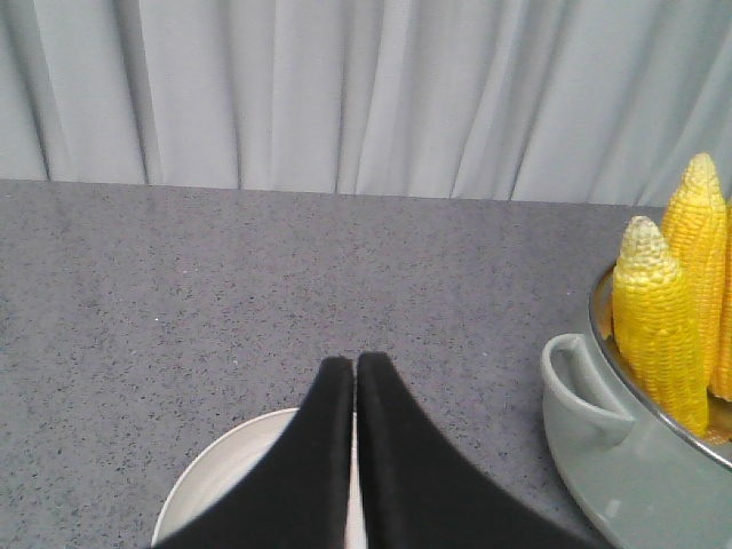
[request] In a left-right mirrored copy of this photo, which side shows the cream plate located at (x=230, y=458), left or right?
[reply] right
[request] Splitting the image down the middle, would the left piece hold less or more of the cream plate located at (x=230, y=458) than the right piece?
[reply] more
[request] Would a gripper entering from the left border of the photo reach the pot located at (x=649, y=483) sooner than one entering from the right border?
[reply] no
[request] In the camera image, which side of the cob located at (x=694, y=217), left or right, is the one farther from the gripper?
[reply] right
